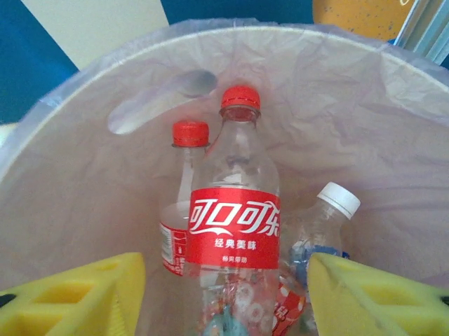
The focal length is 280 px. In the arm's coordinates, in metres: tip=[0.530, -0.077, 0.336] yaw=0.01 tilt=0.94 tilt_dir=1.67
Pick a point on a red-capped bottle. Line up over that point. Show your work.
Red-capped bottle: at (235, 224)
Where the gripper would land: (242, 282)
Error right in the image ≈ -0.003 m
Error up in the image ≈ 0.031 m
Image right, in the arm's axes = (cos(yaw), sin(yaw)) = (cos(0.01), sin(0.01)) = (1.000, 0.010)
Image up, in the arm's axes = (-sin(yaw), cos(yaw)) = (-0.010, 1.000)
Move = error right * image right + error up * image up = -0.003 * (1.000, 0.010) + 0.031 * (-0.010, 1.000) = (-0.003, 0.031) m
New position = tip + move = (0.530, -0.077) + (-0.003, 0.031) = (0.527, -0.046) m
Distance to move = sqrt((-0.003)^2 + 0.031^2) = 0.031 m
Lined up to begin with (within 0.02 m)? 0.031 >= 0.02, so no
